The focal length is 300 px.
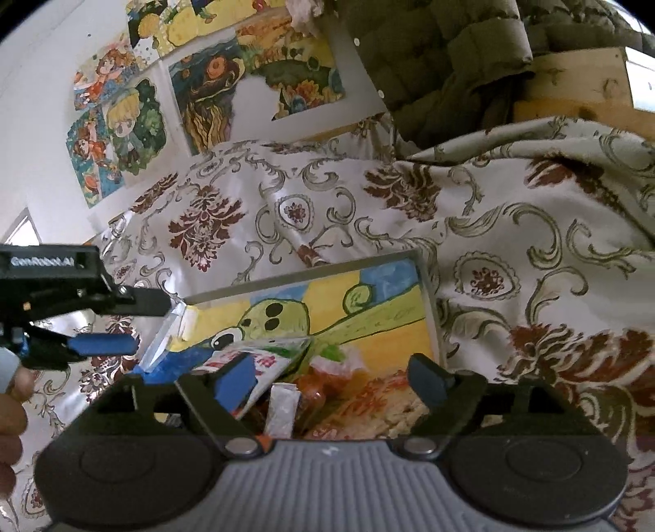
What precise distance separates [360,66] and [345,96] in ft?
0.38

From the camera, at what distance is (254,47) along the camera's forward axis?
0.72 m

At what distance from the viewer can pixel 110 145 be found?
836 mm

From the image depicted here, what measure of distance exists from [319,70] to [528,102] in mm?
686

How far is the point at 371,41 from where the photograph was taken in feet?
1.60

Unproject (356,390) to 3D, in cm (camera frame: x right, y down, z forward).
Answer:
(1.9, 8.2, 22.3)

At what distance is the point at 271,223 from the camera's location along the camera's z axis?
0.48 meters

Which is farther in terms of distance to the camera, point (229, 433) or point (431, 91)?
point (431, 91)

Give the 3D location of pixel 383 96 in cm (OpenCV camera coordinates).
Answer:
(11.6, -42.0, 58.2)

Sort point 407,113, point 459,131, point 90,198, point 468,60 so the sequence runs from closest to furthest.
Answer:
point 468,60 → point 459,131 → point 407,113 → point 90,198

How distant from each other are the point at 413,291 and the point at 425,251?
2.04 inches

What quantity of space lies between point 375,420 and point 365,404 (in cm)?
2.2

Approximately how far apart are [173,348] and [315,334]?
0.22m

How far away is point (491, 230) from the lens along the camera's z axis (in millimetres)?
270

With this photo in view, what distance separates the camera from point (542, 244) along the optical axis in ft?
0.78

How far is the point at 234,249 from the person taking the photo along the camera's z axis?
18.70 inches

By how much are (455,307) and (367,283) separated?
0.12 meters

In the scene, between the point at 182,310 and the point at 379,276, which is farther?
the point at 182,310

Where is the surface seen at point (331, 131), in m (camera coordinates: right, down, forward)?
(0.000, -0.446, 0.813)

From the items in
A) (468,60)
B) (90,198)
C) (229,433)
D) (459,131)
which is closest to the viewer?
(229,433)

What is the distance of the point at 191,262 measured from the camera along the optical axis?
0.48 metres

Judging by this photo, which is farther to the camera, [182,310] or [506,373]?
[182,310]

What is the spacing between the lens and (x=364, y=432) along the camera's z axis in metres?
0.17
